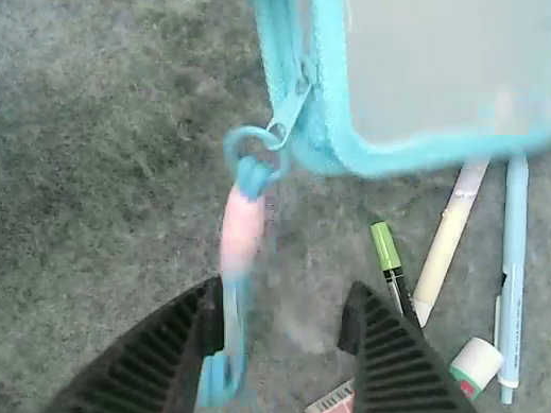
### Say the depth of point column 123, row 81. Roughly is fine.
Point column 123, row 81 sits about 9 inches away.

### Say the depth of point column 57, row 325. Roughly is fine.
Point column 57, row 325 sits about 9 inches away.

### Say the depth of point column 160, row 126. Roughly is fine.
Point column 160, row 126 sits about 9 inches away.

### Say the depth of point column 107, row 264. Roughly is fine.
Point column 107, row 264 sits about 9 inches away.

### Say the depth of point column 325, row 193. Roughly is fine.
Point column 325, row 193 sits about 10 inches away.

### Say the depth of point column 53, row 96. Roughly is fine.
Point column 53, row 96 sits about 9 inches away.

### Could you estimate how far point column 310, row 185 is from the camera? Roughly is fine.
About 10 inches.

